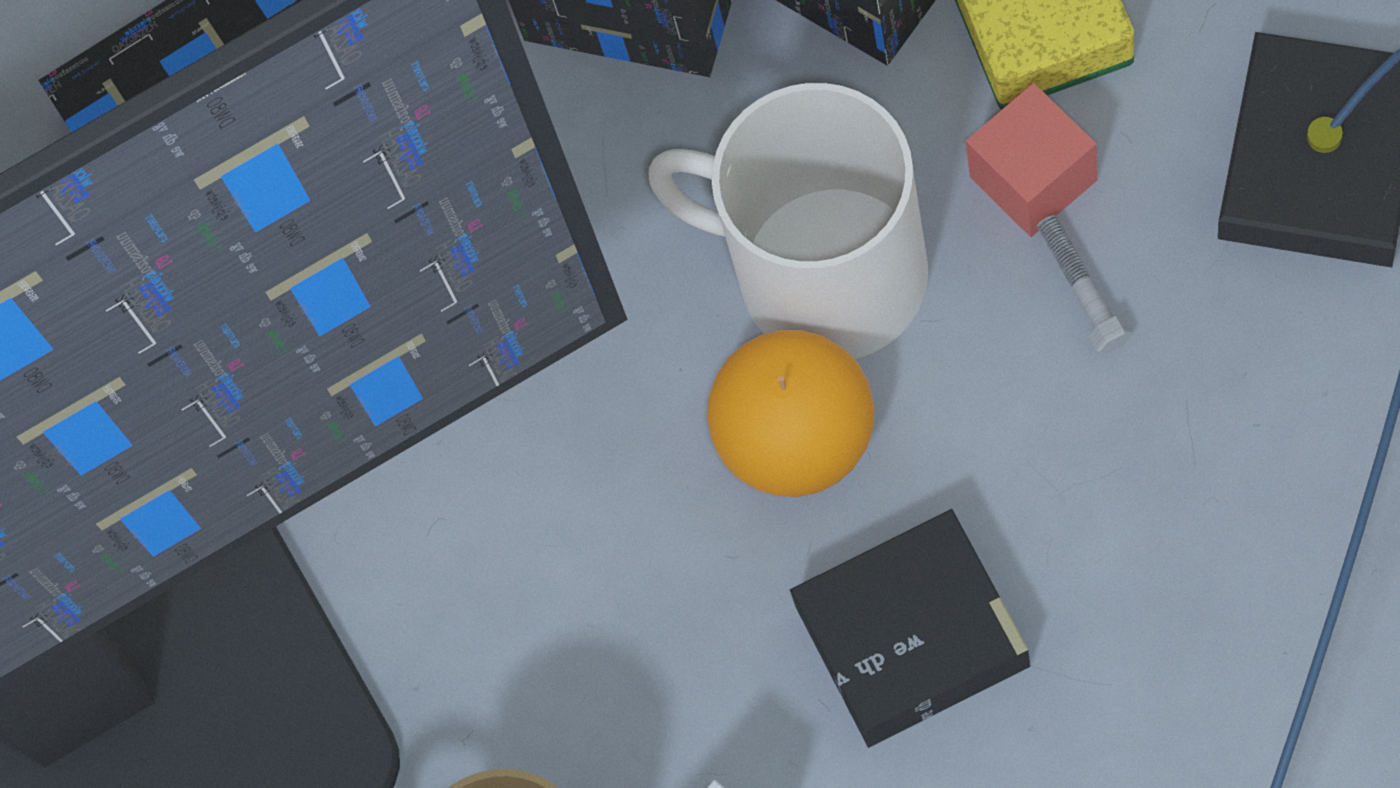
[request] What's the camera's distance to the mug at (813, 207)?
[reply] About 1.59 m.
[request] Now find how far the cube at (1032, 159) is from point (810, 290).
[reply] About 0.13 m.
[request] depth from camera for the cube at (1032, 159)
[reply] About 1.54 m.
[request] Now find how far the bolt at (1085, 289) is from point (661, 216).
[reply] About 0.20 m.
